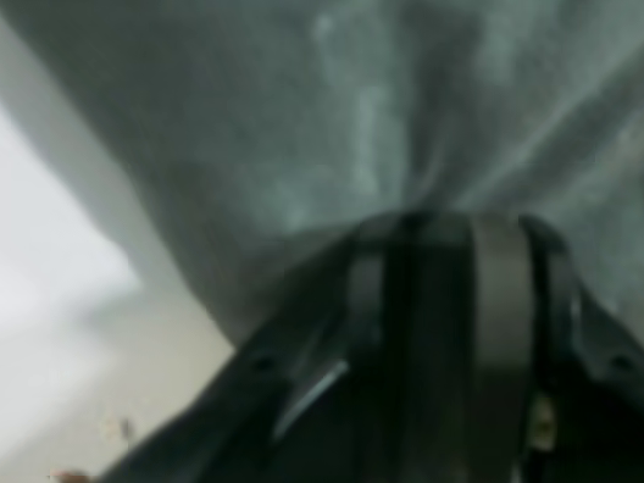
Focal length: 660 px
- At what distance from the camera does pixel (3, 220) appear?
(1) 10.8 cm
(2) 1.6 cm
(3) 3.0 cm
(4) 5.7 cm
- (1) 10.8 cm
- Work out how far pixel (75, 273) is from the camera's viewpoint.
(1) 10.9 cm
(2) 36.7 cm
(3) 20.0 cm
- (1) 10.9 cm
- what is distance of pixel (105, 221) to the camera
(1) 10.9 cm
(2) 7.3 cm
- (1) 10.9 cm
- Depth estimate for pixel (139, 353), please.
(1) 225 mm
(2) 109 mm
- (2) 109 mm
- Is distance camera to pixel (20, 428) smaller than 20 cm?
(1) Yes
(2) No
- (1) Yes
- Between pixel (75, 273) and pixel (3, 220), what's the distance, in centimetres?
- 1.2 cm
